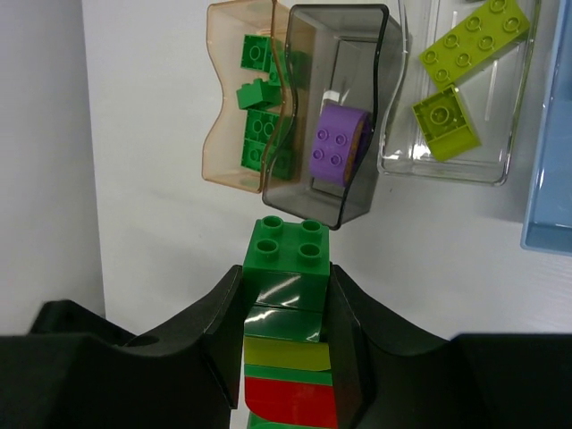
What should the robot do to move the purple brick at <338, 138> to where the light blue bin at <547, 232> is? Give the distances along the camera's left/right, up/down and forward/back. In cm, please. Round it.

Right by 13 cm / down by 7 cm / back by 5 cm

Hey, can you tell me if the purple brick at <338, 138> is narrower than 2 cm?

Nope

